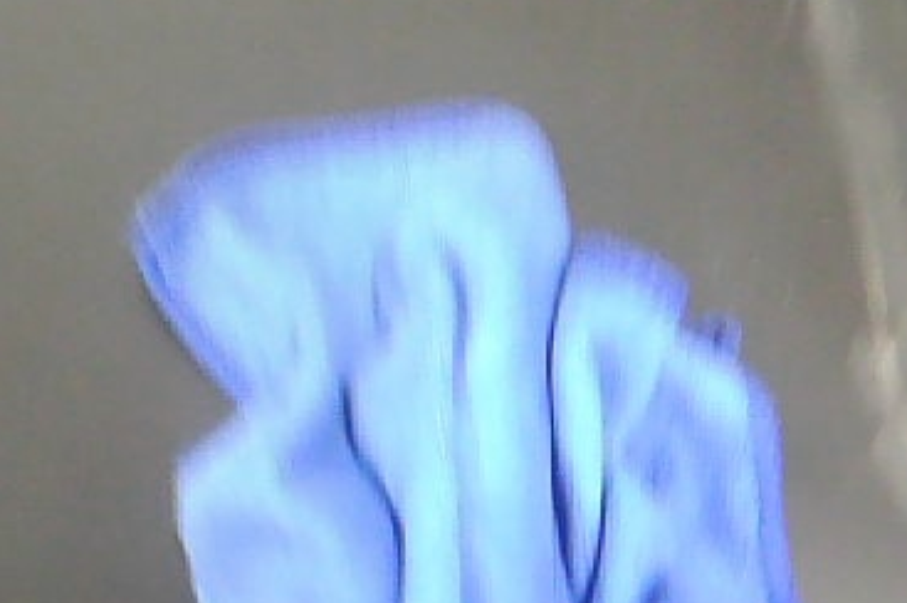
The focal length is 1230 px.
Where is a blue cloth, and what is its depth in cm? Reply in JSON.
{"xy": [483, 505], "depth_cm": 20.8}
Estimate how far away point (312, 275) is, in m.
0.26
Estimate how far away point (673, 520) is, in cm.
23.2
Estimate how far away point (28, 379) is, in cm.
27.1
